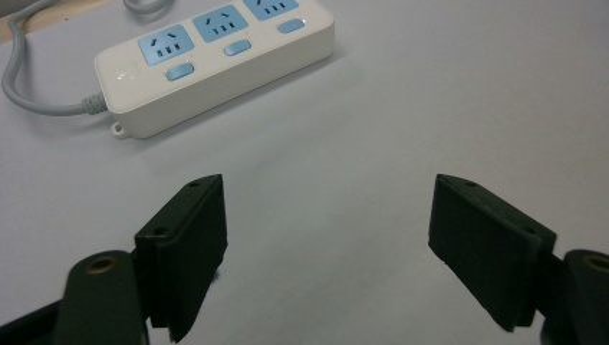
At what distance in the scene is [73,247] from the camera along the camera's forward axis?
18.0cm

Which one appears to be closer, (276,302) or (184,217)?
(184,217)

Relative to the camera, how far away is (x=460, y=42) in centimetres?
25.0

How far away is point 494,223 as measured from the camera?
0.073 metres

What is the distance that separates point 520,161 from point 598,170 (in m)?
0.044

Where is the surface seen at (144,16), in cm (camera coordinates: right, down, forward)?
(-15.2, -14.9, 29.4)

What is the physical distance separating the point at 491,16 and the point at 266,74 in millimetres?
203

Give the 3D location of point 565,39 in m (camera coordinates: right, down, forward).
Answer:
(0.209, -0.107, 0.248)

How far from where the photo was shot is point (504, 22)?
261 mm

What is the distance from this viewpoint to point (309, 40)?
0.731ft

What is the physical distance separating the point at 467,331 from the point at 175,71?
0.225 m

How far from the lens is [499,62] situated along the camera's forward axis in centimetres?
23.7

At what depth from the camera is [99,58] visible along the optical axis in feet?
0.721

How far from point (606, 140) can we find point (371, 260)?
175 mm

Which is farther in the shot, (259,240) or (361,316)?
(259,240)

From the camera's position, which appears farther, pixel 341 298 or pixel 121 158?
pixel 121 158

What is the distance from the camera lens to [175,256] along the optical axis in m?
0.067
